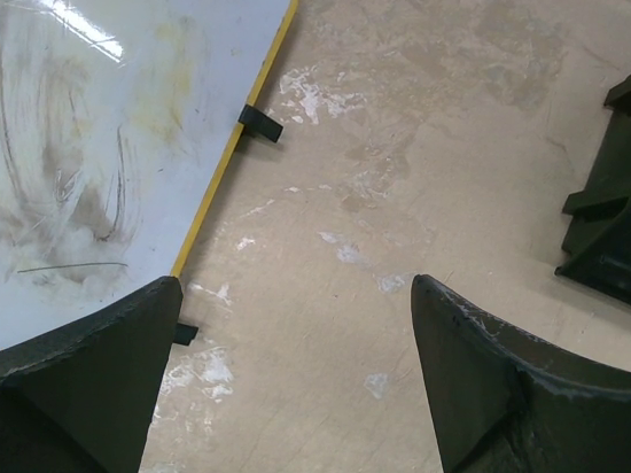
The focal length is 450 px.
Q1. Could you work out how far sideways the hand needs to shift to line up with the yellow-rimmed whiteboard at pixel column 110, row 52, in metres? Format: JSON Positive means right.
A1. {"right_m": -0.111}

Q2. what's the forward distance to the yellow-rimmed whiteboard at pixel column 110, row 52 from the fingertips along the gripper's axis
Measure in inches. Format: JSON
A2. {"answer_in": 6.3}

